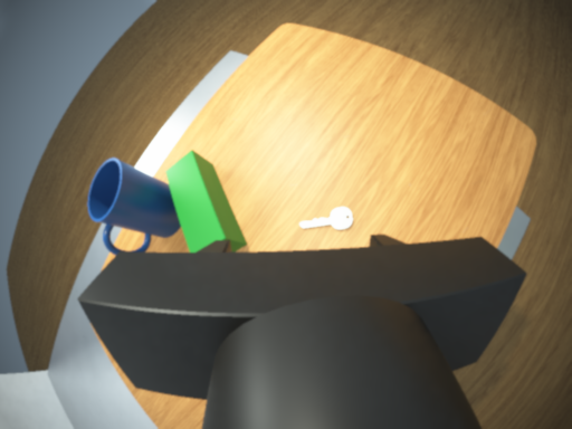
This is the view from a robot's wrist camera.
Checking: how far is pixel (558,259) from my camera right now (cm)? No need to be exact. 68 cm
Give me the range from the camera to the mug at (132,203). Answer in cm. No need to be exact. 24 cm
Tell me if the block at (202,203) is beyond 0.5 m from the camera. No
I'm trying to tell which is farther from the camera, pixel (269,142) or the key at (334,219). Pixel (269,142)
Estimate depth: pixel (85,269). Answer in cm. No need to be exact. 40 cm
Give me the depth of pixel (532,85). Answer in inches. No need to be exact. 34 in
